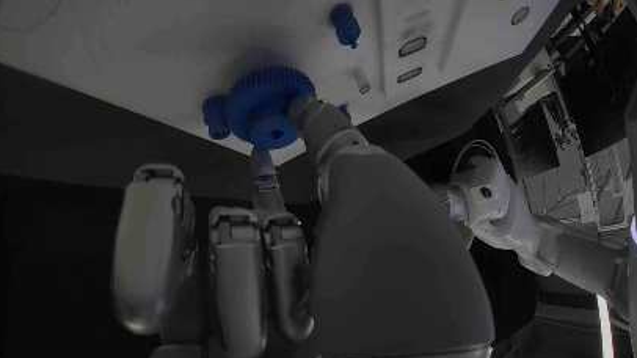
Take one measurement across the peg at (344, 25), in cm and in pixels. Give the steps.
True size ≈ 2.3 cm
Opposite edges: (336, 6), (355, 48)
Apparent size = √((355 - 336)² + (48 - 6)²) = 46 px
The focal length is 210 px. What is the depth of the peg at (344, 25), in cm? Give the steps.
Distance from the camera = focal length × true size / apparent size = 210 × 2.3 / 46 = 10.5 cm
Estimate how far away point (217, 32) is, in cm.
9.4
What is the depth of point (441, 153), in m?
1.156
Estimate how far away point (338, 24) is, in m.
0.108
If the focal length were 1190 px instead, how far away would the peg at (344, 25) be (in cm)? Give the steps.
Distance from the camera = focal length × true size / apparent size = 1190 × 2.3 / 46 = 59.5 cm
